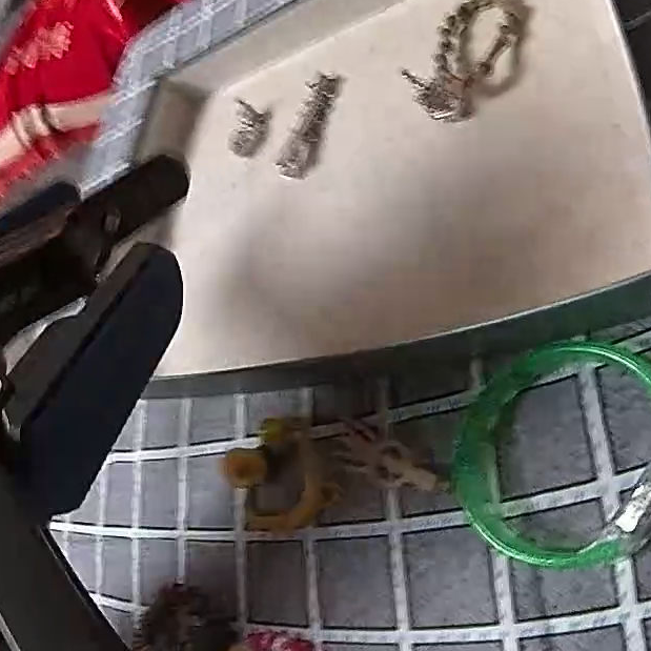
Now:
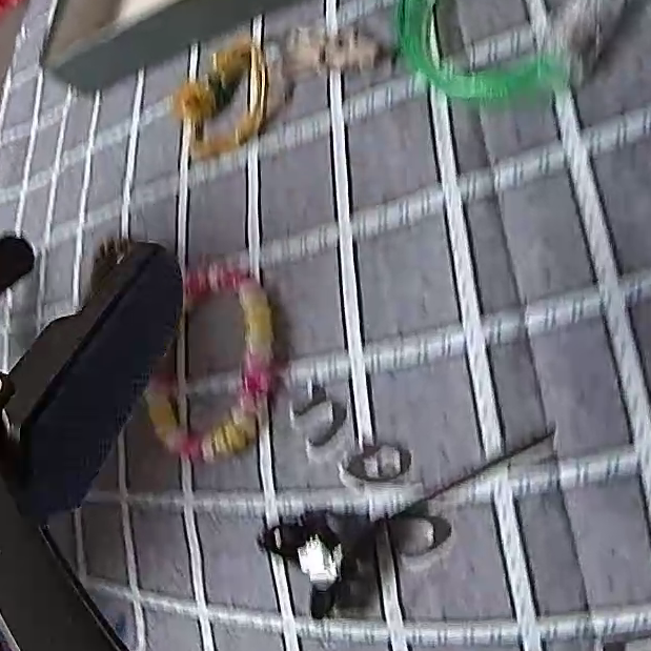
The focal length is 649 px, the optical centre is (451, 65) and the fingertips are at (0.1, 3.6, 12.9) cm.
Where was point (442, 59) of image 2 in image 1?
[503, 501]
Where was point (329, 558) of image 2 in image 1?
out of view
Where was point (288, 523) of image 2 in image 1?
out of view
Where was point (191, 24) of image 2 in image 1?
[237, 380]
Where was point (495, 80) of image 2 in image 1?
[560, 556]
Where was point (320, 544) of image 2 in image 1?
out of view
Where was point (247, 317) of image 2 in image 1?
out of view
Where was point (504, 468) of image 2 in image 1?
out of view
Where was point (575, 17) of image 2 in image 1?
[646, 500]
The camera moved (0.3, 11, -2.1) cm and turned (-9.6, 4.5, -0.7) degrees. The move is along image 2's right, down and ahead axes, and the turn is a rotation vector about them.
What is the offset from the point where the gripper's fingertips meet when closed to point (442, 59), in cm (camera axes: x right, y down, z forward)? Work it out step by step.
Match in image 1: (503, 501)
Lens distortion: too large to triangulate
Estimated depth ≈ 21.6 cm
Right of the camera = (x − centre x) × depth ÷ focal length = (442 − 451) × 21.6 ÷ 649 = -0.3 cm
Down from the camera = (y − centre y) × depth ÷ focal length = (59 − 65) × 21.6 ÷ 649 = -0.2 cm
Offset = (right, down, depth) − fingertips = (-0.3, -0.2, 21.6) − (0.1, 3.6, 12.9) = (-0.4, -3.8, 8.7) cm
Between the fingers? no
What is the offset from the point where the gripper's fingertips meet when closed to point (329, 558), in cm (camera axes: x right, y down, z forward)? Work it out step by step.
Match in image 1: out of view, so can't triangulate
Estimated depth ≈ 13.6 cm
Right of the camera ≈ -3.3 cm
Down from the camera ≈ 13.4 cm
Offset = (right, down, depth) − fingertips = (-3.3, 13.4, 13.6) − (0.1, 3.6, 12.9) = (-3.4, 9.8, 0.7) cm
Between the fingers? no
